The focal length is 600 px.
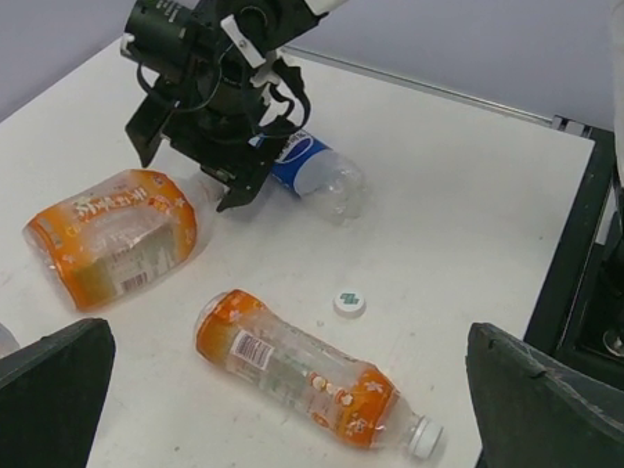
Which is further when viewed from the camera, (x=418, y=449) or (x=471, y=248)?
(x=471, y=248)

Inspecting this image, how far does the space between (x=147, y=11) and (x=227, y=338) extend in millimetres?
265

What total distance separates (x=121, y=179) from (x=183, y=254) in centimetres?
9.7

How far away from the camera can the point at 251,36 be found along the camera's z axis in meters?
0.438

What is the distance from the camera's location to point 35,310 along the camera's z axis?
0.583 m

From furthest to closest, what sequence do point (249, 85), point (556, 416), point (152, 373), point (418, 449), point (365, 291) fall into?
point (365, 291) > point (152, 373) > point (249, 85) > point (418, 449) > point (556, 416)

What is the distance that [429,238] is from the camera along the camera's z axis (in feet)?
2.122

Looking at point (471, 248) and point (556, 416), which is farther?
point (471, 248)

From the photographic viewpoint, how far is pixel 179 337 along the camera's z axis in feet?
1.843

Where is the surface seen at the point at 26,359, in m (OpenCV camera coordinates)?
(-0.053, 0.023, 0.110)

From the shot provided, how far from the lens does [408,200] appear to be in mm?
688

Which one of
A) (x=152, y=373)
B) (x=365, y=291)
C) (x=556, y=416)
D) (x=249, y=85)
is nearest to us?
(x=556, y=416)

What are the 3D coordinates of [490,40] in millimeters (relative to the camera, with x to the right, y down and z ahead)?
(240, -259, 819)

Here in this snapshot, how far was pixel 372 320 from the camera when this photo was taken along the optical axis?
57.5 centimetres

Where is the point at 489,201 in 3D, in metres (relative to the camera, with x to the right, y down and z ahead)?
(0.202, -0.036, 0.685)

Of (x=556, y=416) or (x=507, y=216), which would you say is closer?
(x=556, y=416)

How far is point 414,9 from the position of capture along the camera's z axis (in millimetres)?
842

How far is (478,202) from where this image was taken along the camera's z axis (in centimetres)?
68.5

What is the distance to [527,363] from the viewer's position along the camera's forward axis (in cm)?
11.1

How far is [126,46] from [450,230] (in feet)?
1.232

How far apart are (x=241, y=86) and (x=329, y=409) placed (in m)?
0.268

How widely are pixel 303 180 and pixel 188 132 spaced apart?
0.499ft
